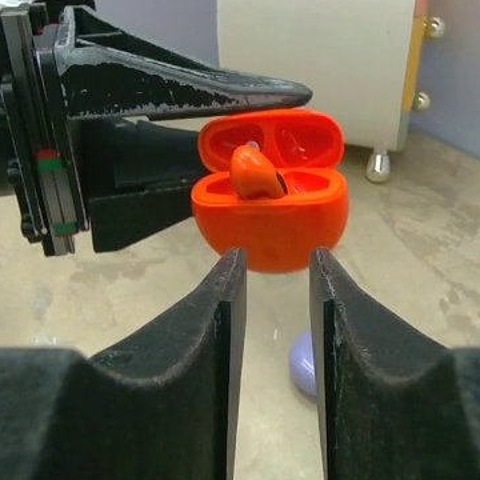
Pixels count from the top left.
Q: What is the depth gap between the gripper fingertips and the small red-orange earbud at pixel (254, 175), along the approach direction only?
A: 2 cm.
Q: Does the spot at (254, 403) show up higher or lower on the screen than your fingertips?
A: Lower.
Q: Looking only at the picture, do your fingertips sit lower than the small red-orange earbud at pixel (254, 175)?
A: Yes.
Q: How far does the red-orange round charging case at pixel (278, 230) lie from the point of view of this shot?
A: 16 cm.
